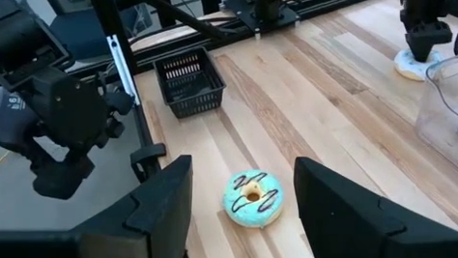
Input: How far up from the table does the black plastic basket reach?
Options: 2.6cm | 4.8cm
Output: 4.8cm
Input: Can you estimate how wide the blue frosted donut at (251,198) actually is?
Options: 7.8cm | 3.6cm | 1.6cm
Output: 7.8cm
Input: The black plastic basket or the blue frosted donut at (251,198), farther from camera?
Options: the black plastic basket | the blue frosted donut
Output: the black plastic basket
